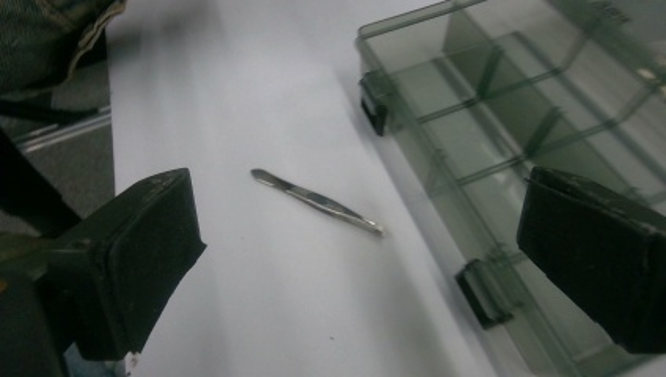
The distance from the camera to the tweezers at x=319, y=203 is 0.19 m.
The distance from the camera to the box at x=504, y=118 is 0.20 m.
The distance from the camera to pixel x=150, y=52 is 0.27 m.
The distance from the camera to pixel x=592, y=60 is 0.21 m.
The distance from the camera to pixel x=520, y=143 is 0.19 m.
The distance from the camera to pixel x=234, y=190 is 0.20 m.
